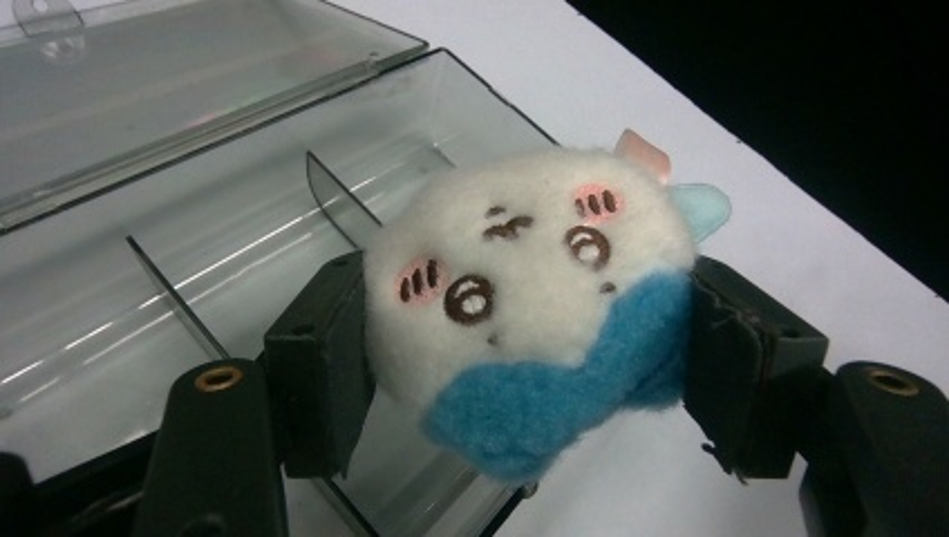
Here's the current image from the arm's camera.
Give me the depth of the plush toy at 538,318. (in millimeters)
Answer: I'd say 66mm.
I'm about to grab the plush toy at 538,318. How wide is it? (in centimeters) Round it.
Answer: About 5cm, judging by the image.
